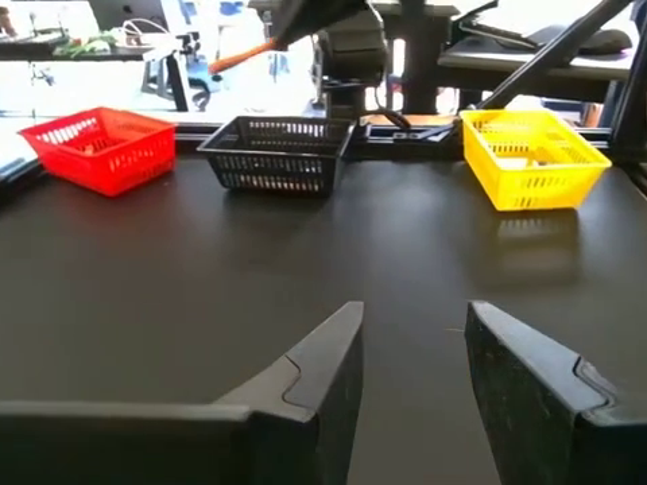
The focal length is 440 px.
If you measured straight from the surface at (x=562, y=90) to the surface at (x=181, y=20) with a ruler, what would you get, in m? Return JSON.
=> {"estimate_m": 1.947}
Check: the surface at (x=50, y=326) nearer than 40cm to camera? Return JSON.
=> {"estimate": true}
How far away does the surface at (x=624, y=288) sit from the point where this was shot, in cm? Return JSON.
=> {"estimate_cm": 32.7}
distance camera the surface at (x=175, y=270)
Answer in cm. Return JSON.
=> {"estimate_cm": 38.6}
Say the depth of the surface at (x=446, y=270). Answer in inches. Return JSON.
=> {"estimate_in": 14.3}
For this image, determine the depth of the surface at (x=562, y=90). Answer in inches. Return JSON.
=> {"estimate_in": 27.7}
